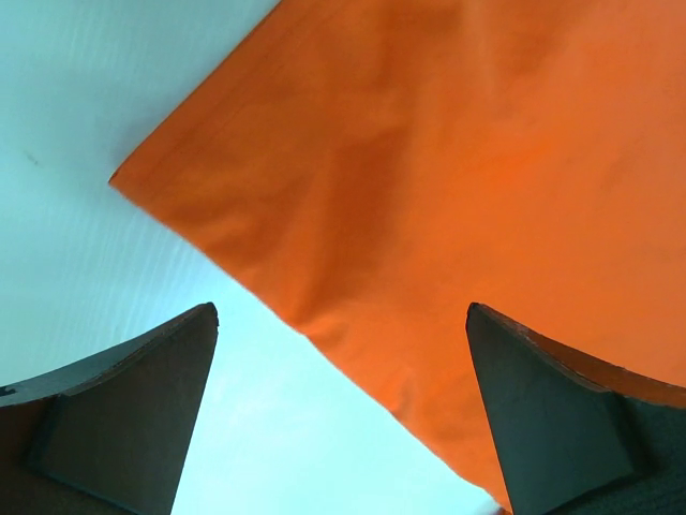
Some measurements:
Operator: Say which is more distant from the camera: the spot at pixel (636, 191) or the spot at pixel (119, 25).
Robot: Of the spot at pixel (636, 191) and the spot at pixel (119, 25), the one sitting further away is the spot at pixel (636, 191).
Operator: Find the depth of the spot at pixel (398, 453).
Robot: The depth of the spot at pixel (398, 453) is 0.275 metres.
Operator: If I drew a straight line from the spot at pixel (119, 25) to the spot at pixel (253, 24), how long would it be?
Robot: Straight-line distance, the spot at pixel (119, 25) to the spot at pixel (253, 24): 0.048 metres.
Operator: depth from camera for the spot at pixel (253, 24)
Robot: The camera sees the spot at pixel (253, 24) at a depth of 0.159 metres.
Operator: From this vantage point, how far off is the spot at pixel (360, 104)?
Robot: The distance from the camera to the spot at pixel (360, 104) is 0.176 metres.
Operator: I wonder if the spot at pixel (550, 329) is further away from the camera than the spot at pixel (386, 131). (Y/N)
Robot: Y
